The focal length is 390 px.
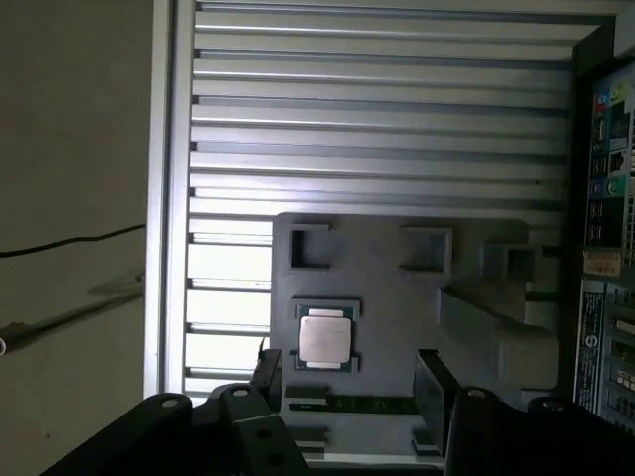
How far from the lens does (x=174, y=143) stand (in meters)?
0.342

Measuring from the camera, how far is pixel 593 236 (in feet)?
1.008

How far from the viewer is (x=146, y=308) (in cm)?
34.2

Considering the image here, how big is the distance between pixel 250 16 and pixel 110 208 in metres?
1.020

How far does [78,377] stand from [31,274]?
1.143 ft

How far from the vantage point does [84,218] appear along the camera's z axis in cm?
117.9

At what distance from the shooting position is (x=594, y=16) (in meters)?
0.329

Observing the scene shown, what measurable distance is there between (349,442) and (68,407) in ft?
4.008

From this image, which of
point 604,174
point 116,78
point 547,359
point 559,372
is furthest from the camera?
point 116,78

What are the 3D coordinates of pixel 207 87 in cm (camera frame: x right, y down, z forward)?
(-9.5, -13.4, 33.6)

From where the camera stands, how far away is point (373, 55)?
1.097 ft

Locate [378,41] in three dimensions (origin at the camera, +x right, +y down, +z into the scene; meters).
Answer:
(0.052, -0.173, 0.334)

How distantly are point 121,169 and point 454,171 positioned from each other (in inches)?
43.50

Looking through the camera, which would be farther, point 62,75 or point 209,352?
point 62,75

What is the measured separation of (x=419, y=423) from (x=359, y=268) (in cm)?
14.5

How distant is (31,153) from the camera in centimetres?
117.0

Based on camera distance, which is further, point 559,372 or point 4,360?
point 4,360

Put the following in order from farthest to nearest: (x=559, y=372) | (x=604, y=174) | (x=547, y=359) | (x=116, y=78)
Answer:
(x=116, y=78) > (x=559, y=372) > (x=604, y=174) > (x=547, y=359)

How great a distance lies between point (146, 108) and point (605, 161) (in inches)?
46.42

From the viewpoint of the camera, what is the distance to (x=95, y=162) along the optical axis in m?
1.171

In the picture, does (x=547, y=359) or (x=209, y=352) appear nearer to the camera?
(x=547, y=359)

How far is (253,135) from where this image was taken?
1.107 ft

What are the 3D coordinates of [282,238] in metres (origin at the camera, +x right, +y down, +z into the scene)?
(-0.031, -0.004, 0.334)
